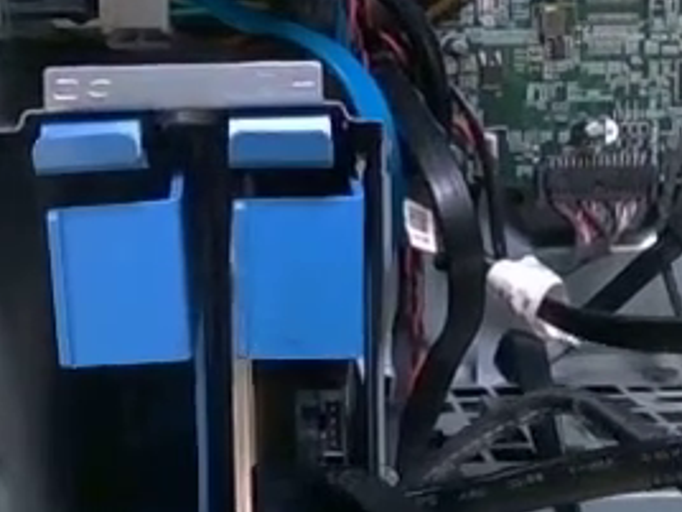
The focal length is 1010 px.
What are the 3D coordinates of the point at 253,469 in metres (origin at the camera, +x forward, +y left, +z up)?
(0.172, 0.015, -0.036)

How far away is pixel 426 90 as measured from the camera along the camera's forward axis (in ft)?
0.73

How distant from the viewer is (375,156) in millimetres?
162

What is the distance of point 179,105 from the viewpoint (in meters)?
0.15

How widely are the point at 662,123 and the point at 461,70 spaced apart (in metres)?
0.06

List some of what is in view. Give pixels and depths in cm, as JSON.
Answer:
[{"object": "disk", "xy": [301, 258], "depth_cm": 16.1}]

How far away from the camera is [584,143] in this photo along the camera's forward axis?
0.980 ft

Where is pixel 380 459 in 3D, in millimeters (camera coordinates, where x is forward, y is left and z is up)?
(174, -6, -34)

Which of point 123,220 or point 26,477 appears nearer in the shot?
point 123,220

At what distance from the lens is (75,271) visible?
0.515 ft

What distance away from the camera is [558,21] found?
29.2 cm

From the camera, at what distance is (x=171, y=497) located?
0.854 ft

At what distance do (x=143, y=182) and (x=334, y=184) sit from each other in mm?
31

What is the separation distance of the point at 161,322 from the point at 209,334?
12 mm

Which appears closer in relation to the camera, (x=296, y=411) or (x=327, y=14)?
(x=296, y=411)

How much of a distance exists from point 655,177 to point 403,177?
0.407ft

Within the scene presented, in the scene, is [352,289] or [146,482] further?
[146,482]

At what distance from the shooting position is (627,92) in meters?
0.30
